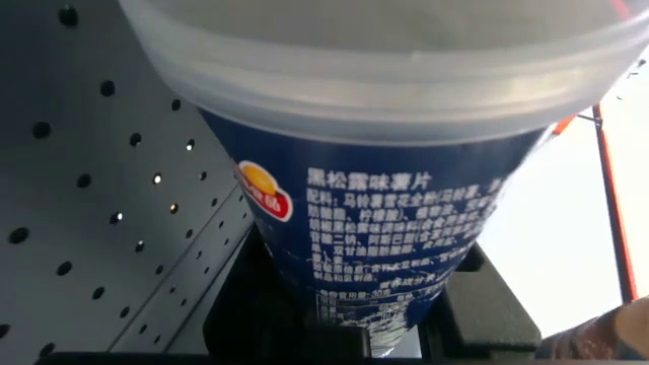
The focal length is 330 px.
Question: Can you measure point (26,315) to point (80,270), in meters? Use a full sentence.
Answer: Measured point to point, point (26,315) and point (80,270) are 0.019 metres apart.

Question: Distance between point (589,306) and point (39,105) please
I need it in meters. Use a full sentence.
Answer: The distance separating point (589,306) and point (39,105) is roughly 0.351 metres.

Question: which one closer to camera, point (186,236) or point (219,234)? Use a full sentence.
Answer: Between point (219,234) and point (186,236), the nearer to the camera turns out to be point (186,236).

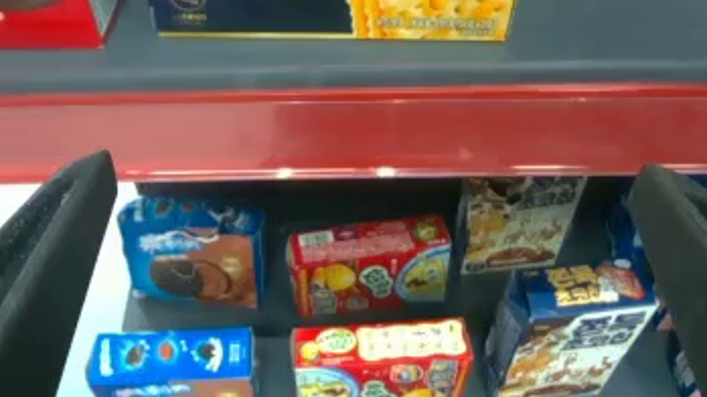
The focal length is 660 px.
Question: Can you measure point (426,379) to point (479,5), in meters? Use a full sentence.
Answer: Measured point to point, point (426,379) and point (479,5) are 0.372 metres apart.

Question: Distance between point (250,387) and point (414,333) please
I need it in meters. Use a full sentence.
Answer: The distance separating point (250,387) and point (414,333) is roughly 0.147 metres.

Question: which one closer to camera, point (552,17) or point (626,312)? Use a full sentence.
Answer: Between point (626,312) and point (552,17), the nearer to the camera turns out to be point (552,17).

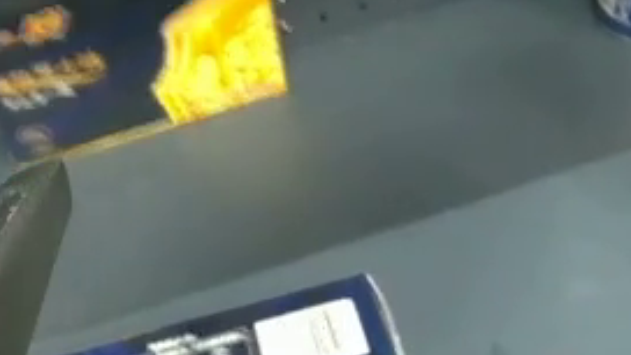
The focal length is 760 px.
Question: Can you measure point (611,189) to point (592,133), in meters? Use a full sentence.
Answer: Measured point to point, point (611,189) and point (592,133) are 0.038 metres apart.

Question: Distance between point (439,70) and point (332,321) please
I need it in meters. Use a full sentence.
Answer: The distance separating point (439,70) and point (332,321) is roughly 0.255 metres.

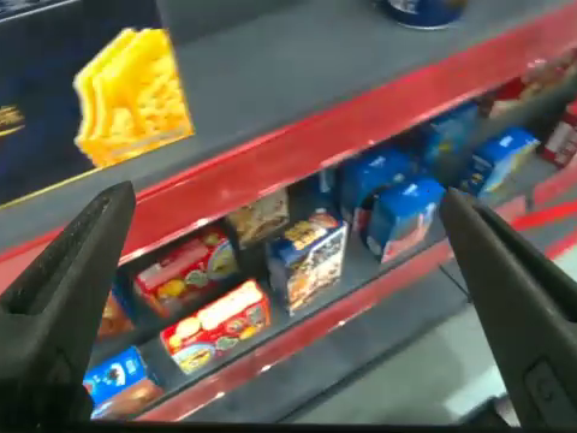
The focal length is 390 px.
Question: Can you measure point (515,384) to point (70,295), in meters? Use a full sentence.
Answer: Measured point to point, point (515,384) and point (70,295) are 0.099 metres apart.

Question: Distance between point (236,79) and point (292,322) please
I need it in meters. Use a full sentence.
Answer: The distance separating point (236,79) and point (292,322) is roughly 0.404 metres.

